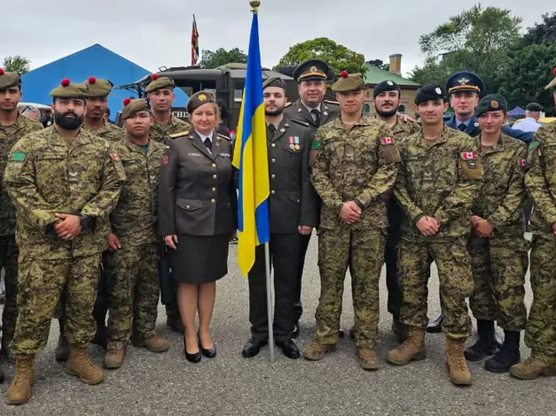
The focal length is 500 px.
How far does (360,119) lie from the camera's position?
378 centimetres

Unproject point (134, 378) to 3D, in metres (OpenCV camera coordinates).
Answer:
(-0.99, 1.17, 3.34)

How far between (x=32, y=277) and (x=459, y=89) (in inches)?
130

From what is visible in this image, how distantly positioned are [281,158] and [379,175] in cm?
74

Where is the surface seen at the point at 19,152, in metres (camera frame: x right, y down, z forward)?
(-1.63, -0.35, 3.02)

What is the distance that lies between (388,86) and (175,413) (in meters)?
2.94

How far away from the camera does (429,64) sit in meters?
56.9

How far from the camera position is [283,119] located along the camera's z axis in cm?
392

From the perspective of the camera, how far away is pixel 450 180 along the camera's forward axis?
3545 millimetres

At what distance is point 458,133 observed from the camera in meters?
3.62

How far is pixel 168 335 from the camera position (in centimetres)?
413

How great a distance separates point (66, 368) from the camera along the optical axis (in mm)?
3436

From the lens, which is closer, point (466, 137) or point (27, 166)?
point (27, 166)

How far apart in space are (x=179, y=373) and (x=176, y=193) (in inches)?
50.5

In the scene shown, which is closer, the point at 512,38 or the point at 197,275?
the point at 197,275

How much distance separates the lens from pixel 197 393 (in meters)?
3.16

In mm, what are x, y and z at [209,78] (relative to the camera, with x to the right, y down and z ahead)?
(-1485, -2813, 10671)

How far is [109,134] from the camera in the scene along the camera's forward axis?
3.74m

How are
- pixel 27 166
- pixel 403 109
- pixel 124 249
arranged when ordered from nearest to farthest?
pixel 27 166 < pixel 124 249 < pixel 403 109

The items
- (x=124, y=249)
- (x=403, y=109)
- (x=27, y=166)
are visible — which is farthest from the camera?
(x=403, y=109)

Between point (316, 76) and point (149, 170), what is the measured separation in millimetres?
1678

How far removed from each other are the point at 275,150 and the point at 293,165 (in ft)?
0.58

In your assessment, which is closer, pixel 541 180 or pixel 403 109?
pixel 541 180
